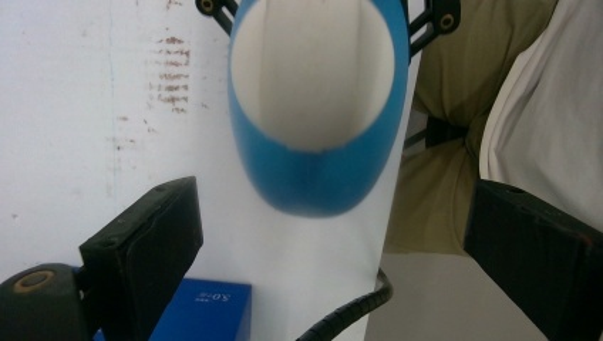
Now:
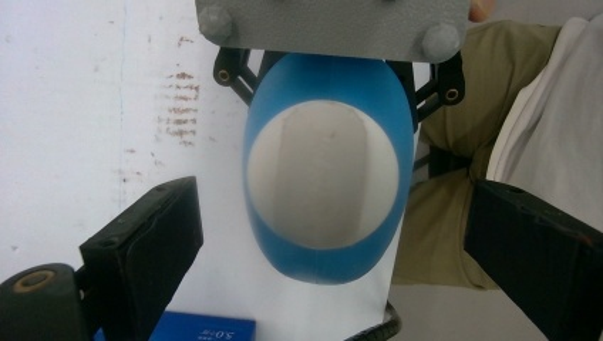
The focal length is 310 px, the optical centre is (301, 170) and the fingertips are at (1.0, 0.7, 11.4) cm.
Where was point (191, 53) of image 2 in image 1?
[180, 16]
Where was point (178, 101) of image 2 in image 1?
[169, 67]
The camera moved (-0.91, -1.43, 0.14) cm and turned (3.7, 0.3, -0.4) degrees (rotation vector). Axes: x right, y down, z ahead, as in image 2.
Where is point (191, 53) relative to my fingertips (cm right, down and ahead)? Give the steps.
Same point in image 1: (180, 16)
Lens distortion: small
Without the rotation = (180, 16) rotated by (-3.7, -0.3, 0.4) degrees = (183, 39)
Shift in y = 39 - 53 = -14 px
Pixels from centre = 39 - 170 = -131 px
Depth = (focal length * move down - pixels from centre * move ahead) / shift = (310 * (-1.43) - (-131) * 0.14) / (-14) = (-443.3 - (-18.34)) / (-14) = -424.96 / (-14) = 30.4 cm
Right of the camera ≈ -10.9 cm
Down from the camera ≈ -11.6 cm
Offset = (right, down, depth) - fingertips = (-10.9, -11.6, 30.4) - (1.0, 0.7, 11.4) = (-11.9, -12.3, 19.0) cm
Between the fingers? no
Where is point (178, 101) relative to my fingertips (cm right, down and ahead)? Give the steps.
Same point in image 1: (169, 67)
Lens distortion: small, but the point shifts too little to triangulate reliably
Estimated depth ≈ 30.7 cm
Right of the camera = (x - centre x) * depth / focal length = (178 - 301) * 30.7 / 310 = -12.2 cm
Down from the camera = (y - centre y) * depth / focal length = (101 - 170) * 30.7 / 310 = -6.8 cm
Offset = (right, down, depth) - fingertips = (-12.2, -6.8, 30.7) - (1.0, 0.7, 11.4) = (-13.2, -7.5, 19.3) cm
Between the fingers? no
